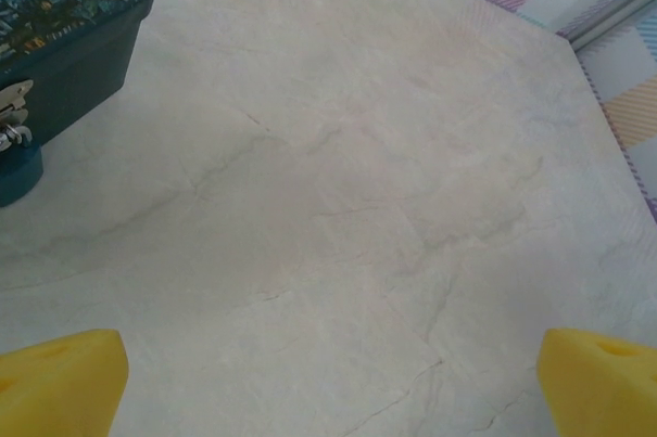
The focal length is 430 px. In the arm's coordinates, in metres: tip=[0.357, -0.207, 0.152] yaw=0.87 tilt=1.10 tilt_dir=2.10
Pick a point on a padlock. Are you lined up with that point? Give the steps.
Padlock: pixel (10, 170)
Going straight down, the gripper lands at: (166, 401)
Error right in the image ≈ -0.084 m
Error up in the image ≈ 0.078 m
Image right, in the arm's axes = (cos(yaw), sin(yaw)) = (cos(0.87), sin(0.87)) = (0.645, 0.764)
Image up, in the arm's axes = (-sin(yaw), cos(yaw)) = (-0.764, 0.645)
Move = error right · image right + error up · image up = -0.084 · (0.645, 0.764) + 0.078 · (-0.764, 0.645) = (-0.114, -0.014) m
New position = tip + move = (0.357, -0.207) + (-0.114, -0.014) = (0.243, -0.221) m
Length of the move = √((-0.114)² + (-0.014)²) = 0.115 m
Lined up (within 0.02 m)? 0.115 ≥ 0.02, so no
